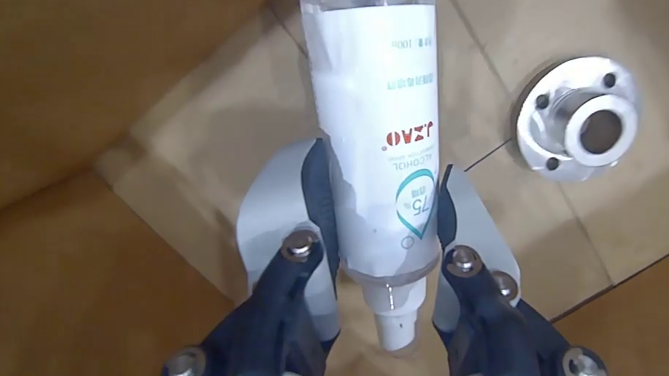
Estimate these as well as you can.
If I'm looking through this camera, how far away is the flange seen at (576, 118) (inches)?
About 5.5 inches
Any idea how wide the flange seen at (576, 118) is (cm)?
About 4.9 centimetres
